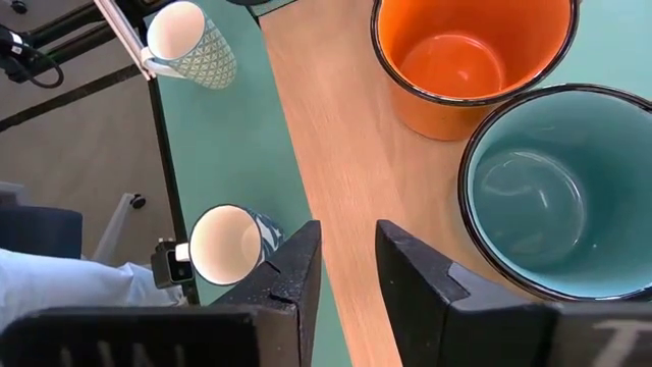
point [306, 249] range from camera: 8.1 centimetres.
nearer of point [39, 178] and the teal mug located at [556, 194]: The teal mug located at [556, 194].
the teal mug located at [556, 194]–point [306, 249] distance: 23.4 centimetres.
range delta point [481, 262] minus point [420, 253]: 16.9 centimetres.
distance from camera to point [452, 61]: 27.2 centimetres.
